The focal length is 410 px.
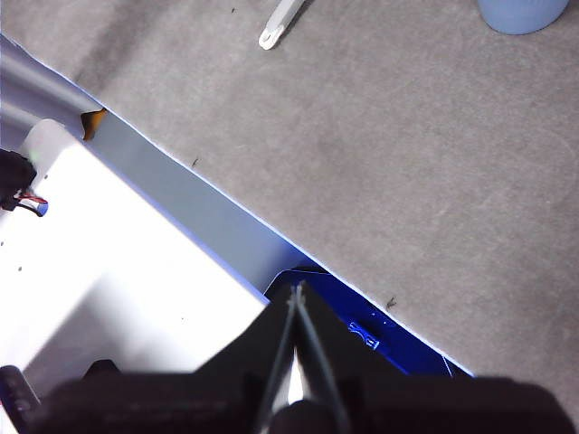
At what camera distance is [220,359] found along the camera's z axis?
0.075 m

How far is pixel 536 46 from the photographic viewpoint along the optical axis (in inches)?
11.24

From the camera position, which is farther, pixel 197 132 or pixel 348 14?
pixel 197 132

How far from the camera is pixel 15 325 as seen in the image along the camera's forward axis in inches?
17.61

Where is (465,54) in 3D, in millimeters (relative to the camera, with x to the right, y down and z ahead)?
(125, -120, 305)

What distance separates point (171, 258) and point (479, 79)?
294 millimetres

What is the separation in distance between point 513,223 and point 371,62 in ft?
0.546

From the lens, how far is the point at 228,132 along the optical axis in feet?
1.228

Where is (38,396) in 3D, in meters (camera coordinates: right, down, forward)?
(-0.259, 0.181, 0.408)

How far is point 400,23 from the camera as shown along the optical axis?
33.2 cm

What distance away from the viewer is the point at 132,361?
1.228 feet

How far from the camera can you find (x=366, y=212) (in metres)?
0.305

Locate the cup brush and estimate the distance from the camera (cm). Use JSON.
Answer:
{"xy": [278, 25], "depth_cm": 36.5}

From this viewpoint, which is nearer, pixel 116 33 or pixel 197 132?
pixel 197 132

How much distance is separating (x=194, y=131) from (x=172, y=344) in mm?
197

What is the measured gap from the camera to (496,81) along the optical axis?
0.291m

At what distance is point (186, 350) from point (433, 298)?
20.9 centimetres

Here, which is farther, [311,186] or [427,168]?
[311,186]
